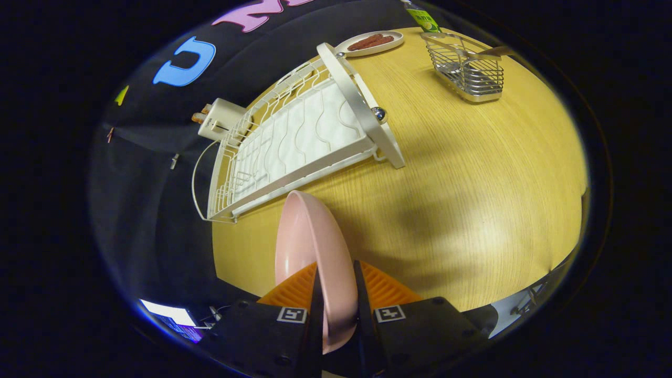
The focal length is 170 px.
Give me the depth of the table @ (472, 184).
Roughly 5.0 inches
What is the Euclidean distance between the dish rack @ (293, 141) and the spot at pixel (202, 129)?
Roughly 13.5 inches
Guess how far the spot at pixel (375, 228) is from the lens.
Roughly 7.0 inches
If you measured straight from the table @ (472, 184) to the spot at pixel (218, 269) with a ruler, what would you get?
Roughly 28.1 inches
